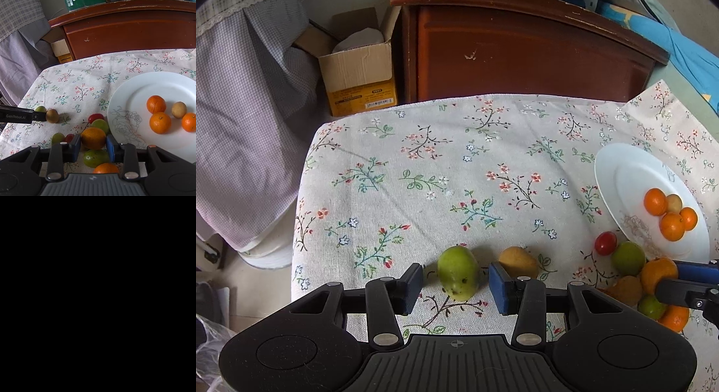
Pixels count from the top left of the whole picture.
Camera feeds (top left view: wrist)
distance camera the white plate at column 129, row 90
Answer: About 25.7 centimeters
Identify the one closer to the camera: the spot at pixel column 137, row 79 or the orange at column 94, row 137.
Answer: The orange at column 94, row 137
Which is the far one, the spot at pixel column 138, row 69 or the tan fruit at column 179, row 109?
Answer: The spot at pixel column 138, row 69
Distance of the spot at pixel column 182, row 100 from the lens?
Answer: About 21.0 centimeters
